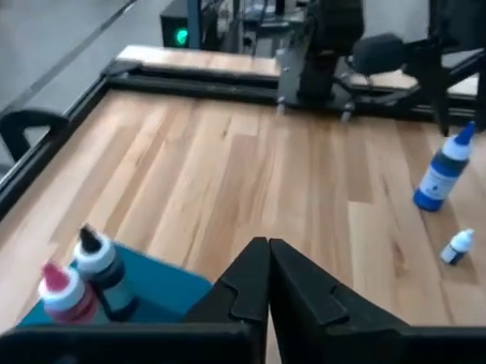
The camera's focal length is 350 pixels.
**Look at the blue bottle at (451, 158): is the red cap at (57, 278) to its left or its right in the photo?**
left

**In the image, to move the red cap at (57, 278) to the blue bottle at (451, 158), is the direction down or up?**
up

**On the image's horizontal axis, does the blue bottle at (451, 158) fall left or right of the pink-capped bottle at (69, 298)?**
right

**If a person carried the pink-capped bottle at (69, 298) to the blue bottle at (451, 158), would they be moving it farther from the camera or closer to the camera?**
farther

**To get the blue bottle at (451, 158) over to the red cap at (57, 278), would it have to move closer to the camera or farther from the camera?**
closer

**Which direction in the image, down or up, should the pink-capped bottle at (69, 298) be moved toward the blue bottle at (451, 158)?**
up

